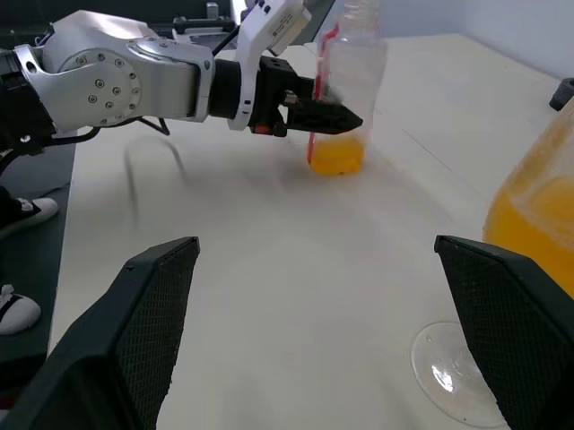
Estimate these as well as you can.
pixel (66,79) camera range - 24.1 cm
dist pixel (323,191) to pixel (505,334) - 27.6 cm
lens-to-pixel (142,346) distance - 6.5 cm
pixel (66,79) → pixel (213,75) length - 10.5 cm
